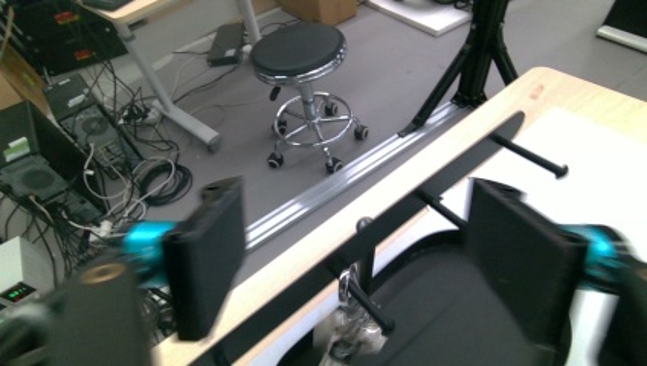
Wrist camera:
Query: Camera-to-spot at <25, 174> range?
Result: 1.06 m
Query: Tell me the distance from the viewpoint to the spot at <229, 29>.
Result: 2.11 m
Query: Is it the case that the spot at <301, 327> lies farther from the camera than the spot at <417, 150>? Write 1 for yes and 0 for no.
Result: 0
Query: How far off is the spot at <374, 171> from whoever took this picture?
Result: 1.28 m
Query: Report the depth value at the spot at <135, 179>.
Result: 1.37 m
